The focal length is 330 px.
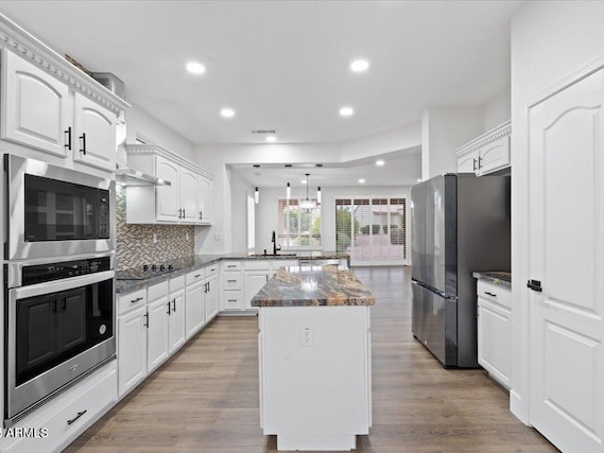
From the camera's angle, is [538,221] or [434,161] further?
[434,161]

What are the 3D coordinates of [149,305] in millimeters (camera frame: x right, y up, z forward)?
(-1329, -684, 2913)

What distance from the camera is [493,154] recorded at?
3109 mm

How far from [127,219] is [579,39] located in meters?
4.04

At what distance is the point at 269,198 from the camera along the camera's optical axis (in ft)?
36.7

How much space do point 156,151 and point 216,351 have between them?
7.56 feet

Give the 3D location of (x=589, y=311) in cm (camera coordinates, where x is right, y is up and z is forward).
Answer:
(149, -44, 166)

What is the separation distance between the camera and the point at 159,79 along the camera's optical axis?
3213 mm

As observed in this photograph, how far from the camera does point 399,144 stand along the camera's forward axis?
4833 mm

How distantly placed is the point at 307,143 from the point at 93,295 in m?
4.24

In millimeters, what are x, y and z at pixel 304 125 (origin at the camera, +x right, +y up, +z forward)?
(32, 1439, 4712)

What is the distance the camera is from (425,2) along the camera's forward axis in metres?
2.14

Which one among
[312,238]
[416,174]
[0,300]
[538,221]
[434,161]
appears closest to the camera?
[0,300]

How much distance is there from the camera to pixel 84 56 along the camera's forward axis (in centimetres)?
279

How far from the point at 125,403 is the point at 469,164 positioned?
12.9ft

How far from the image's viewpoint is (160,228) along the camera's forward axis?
176 inches

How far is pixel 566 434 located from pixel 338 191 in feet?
31.7

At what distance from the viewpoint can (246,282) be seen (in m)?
5.09

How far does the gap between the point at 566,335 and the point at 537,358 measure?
315 millimetres

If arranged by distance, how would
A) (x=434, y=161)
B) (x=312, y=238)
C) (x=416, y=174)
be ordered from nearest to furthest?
(x=434, y=161) < (x=416, y=174) < (x=312, y=238)

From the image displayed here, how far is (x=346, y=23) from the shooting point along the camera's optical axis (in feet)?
7.78

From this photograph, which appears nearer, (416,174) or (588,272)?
(588,272)

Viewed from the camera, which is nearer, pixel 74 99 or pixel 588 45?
pixel 588 45
